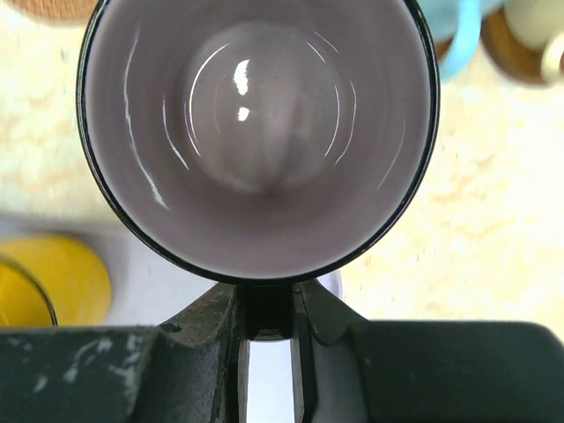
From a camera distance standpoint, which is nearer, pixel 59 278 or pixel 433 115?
pixel 433 115

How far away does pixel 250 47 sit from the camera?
0.133m

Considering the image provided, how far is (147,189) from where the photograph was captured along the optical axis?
11.3 cm

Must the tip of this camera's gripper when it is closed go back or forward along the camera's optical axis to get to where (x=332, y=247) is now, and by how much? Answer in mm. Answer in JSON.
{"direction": "back", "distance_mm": 46}

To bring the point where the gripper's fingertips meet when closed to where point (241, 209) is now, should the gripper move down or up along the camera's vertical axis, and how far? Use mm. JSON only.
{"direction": "up", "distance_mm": 22}

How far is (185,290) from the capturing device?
0.857 ft

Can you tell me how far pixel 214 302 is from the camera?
92 mm

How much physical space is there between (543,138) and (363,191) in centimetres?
27.6

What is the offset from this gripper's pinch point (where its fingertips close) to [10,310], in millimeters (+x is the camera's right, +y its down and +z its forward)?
(-121, 24, 7)

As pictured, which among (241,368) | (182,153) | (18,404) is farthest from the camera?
(182,153)

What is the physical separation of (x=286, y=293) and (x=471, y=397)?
0.284 ft

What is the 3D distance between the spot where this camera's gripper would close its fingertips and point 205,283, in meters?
0.130

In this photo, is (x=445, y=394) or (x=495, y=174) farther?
(x=495, y=174)

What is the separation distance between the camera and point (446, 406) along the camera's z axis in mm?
29

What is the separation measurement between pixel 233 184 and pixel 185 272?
141mm

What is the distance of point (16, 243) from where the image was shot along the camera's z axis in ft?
0.628

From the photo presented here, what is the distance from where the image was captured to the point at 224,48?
5.22 inches

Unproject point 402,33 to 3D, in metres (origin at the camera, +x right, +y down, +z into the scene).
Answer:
(0.033, -0.049, 0.093)

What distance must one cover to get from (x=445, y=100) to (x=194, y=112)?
0.227 m

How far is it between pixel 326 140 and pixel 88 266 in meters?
0.181

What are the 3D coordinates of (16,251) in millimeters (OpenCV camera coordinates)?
(-139, 19, 178)

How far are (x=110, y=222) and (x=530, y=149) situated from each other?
0.347 m

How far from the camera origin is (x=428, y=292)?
11.31 inches

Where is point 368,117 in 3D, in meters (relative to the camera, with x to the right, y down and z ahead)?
(0.029, -0.033, 0.117)

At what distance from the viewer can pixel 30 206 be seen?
0.247 meters

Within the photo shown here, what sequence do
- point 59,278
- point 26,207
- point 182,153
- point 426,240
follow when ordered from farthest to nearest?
1. point 426,240
2. point 26,207
3. point 59,278
4. point 182,153

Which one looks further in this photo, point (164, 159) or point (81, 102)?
point (164, 159)
